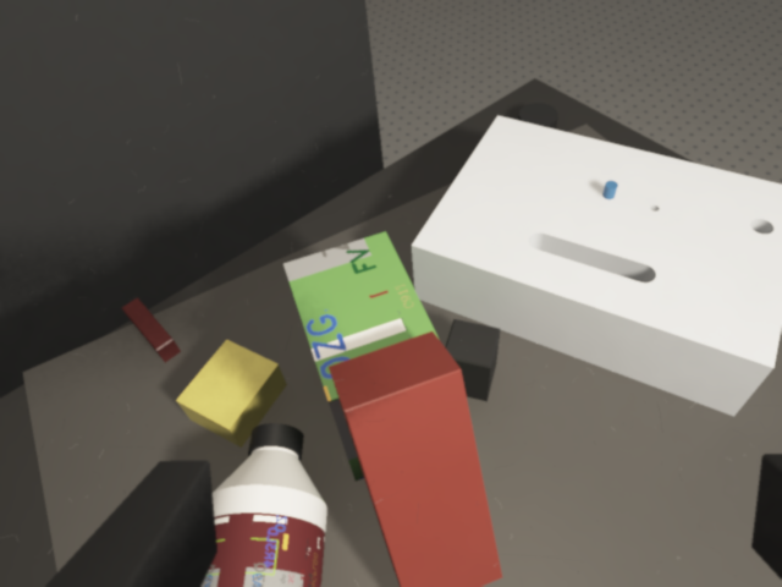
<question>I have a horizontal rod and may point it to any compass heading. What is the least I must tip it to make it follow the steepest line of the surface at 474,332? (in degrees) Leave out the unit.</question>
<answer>0</answer>
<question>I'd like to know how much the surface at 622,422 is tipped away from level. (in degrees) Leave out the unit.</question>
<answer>0</answer>
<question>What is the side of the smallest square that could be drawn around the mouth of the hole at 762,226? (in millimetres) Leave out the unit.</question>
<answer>14</answer>
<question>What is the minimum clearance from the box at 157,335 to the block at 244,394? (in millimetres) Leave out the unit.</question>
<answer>41</answer>
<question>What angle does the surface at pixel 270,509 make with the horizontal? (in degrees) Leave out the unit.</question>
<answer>19</answer>
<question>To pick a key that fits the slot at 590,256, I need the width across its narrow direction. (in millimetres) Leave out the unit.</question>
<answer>15</answer>
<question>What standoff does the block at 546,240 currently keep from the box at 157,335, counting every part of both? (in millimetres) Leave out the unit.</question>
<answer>171</answer>
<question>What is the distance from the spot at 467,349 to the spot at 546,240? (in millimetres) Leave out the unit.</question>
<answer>96</answer>
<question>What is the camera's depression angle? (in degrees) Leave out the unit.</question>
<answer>52</answer>
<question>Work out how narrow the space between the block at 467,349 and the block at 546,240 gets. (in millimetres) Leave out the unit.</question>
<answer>27</answer>
